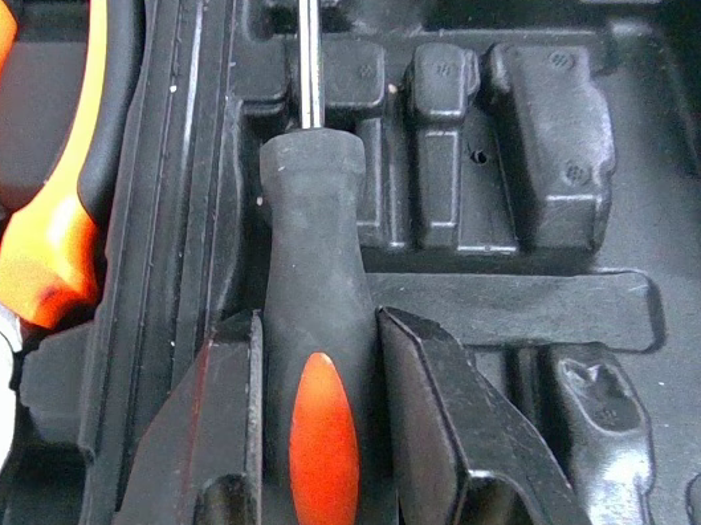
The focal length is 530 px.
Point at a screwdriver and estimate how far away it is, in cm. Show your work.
Position in the image: (312, 377)
Edges: (268, 282), (366, 280)
Apparent size = sqrt((366 - 268)**2 + (282 - 280)**2) = 98 px
Real size ~ 1.6 cm
Distance from the camera = focal length * real size / apparent size = 530 * 1.6 / 98 = 8.7 cm
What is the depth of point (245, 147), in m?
0.118
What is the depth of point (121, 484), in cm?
9.3
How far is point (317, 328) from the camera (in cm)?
8.3
